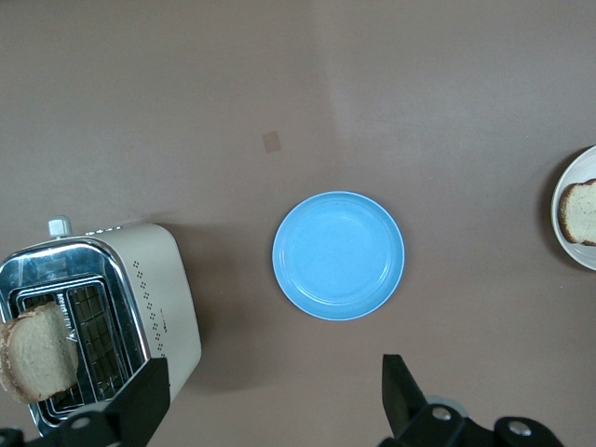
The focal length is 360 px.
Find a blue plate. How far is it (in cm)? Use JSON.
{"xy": [339, 255], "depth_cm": 55.9}
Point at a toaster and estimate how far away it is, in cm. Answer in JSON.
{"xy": [164, 298], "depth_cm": 47.5}
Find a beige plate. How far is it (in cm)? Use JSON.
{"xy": [562, 238], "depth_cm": 53.8}
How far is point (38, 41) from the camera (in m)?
0.547
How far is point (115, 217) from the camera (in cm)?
57.2
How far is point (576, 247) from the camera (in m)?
0.541
